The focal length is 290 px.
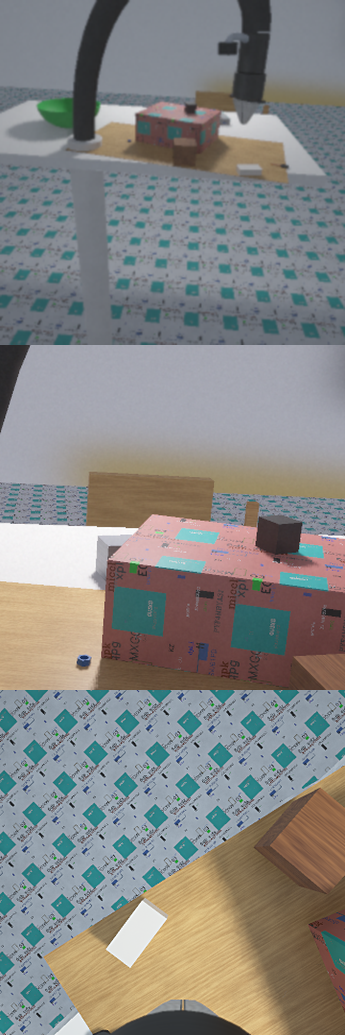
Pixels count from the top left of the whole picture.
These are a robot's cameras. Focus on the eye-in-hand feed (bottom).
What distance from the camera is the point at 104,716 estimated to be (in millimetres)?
1059

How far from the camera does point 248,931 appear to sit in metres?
0.247

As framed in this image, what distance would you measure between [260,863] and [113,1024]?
19.3 cm

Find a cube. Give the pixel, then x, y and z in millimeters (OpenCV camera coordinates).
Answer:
(315, 842), at (97, -14, 192)

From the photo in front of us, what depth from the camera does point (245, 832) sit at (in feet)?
0.805

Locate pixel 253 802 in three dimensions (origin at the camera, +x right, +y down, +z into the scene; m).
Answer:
(0.295, -0.218, 1.034)

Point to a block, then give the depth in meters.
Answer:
[137,933], 0.239 meters

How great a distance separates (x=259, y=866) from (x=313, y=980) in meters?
0.109

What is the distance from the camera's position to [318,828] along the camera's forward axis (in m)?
0.191

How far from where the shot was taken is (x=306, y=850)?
0.192 meters

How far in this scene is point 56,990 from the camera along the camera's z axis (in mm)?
1100

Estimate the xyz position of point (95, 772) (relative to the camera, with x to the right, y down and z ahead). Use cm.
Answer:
(-28.4, -33.1, 106.7)

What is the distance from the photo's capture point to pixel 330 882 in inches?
7.56

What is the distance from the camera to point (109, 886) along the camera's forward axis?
1.076m
